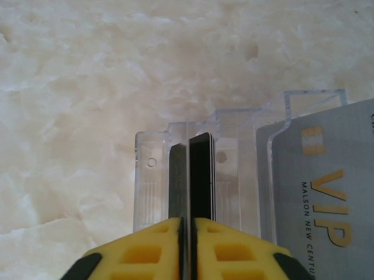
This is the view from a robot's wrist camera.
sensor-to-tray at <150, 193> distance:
17.7 cm
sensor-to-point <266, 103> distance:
19.0 cm
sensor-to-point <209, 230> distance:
7.9 cm
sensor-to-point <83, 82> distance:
19.6 cm
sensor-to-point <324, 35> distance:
20.2 cm
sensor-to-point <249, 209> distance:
17.4 cm
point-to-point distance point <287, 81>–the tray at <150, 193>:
14.5 cm
